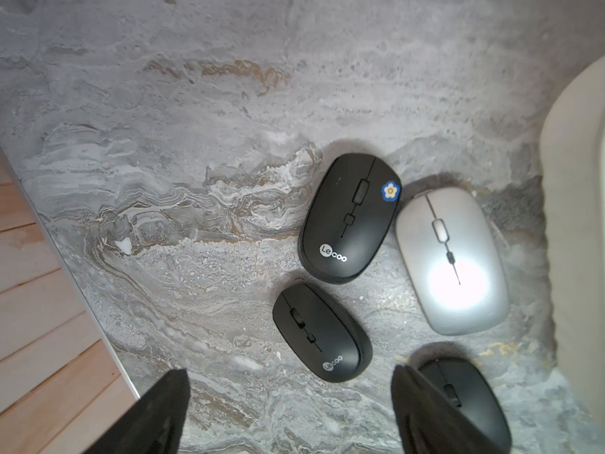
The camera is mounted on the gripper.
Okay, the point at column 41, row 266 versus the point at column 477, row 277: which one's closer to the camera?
The point at column 477, row 277.

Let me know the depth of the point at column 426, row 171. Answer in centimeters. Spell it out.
Nineteen centimetres.

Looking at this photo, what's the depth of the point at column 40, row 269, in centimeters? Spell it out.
Thirty-two centimetres.

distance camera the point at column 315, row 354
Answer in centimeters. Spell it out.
Twenty-two centimetres.

